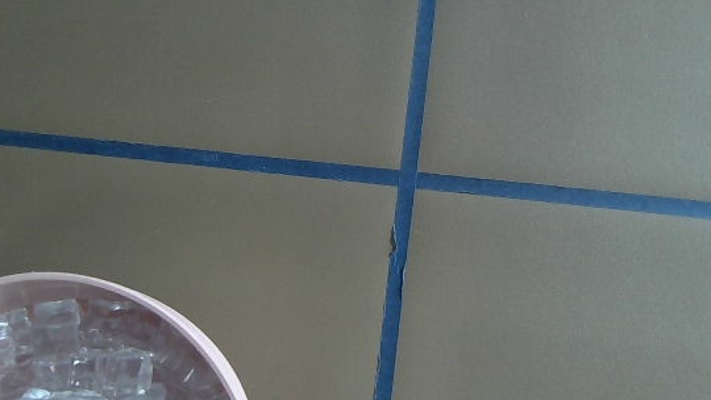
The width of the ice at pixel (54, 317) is 1.0in.
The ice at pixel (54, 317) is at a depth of 12.9in.
